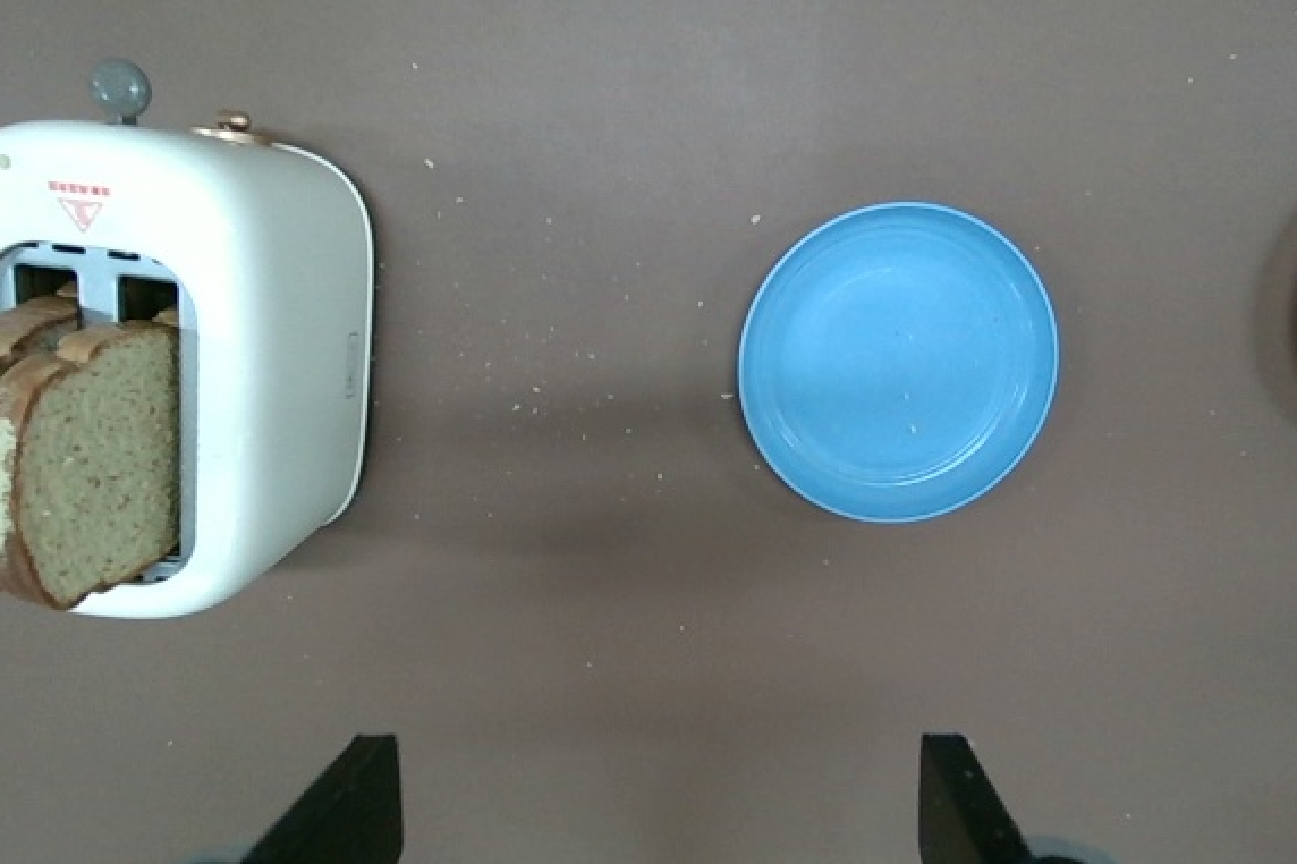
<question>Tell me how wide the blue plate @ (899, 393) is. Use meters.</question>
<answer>About 0.201 meters.</answer>
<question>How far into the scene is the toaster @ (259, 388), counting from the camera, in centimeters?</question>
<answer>Maybe 39.6 centimeters.</answer>
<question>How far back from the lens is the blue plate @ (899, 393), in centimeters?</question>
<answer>56.0 centimeters from the camera.</answer>
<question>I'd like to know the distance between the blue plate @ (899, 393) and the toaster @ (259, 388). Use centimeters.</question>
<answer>Roughly 36.2 centimeters in a straight line.</answer>
